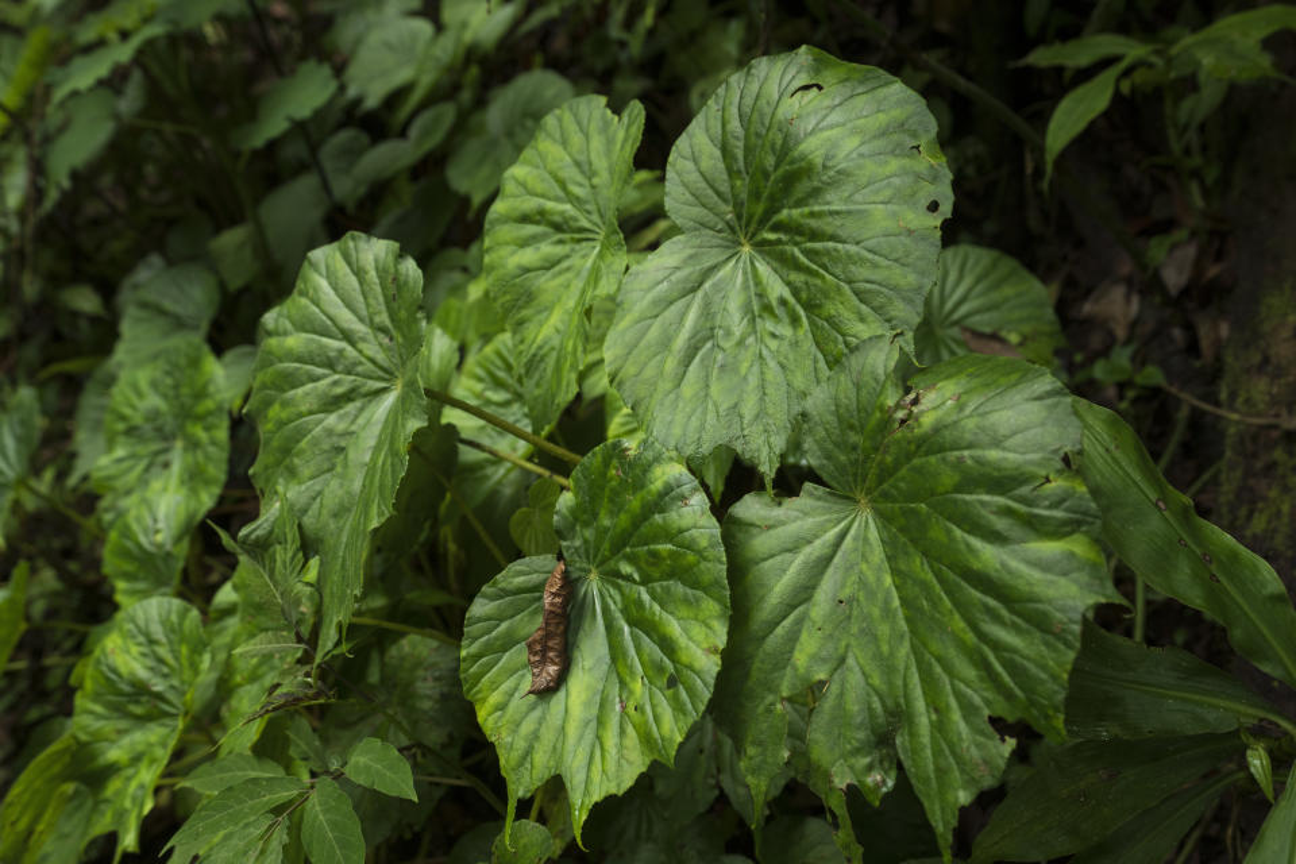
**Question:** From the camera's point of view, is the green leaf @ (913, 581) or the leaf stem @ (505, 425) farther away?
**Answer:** the leaf stem

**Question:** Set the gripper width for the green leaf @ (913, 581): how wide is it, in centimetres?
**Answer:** 13.1 cm

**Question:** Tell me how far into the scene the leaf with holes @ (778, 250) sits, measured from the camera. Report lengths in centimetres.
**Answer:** 34.6 cm

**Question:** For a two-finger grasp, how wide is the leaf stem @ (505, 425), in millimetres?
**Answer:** 3 mm

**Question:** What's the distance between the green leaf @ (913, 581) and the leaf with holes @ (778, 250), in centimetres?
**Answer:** 10.7 cm

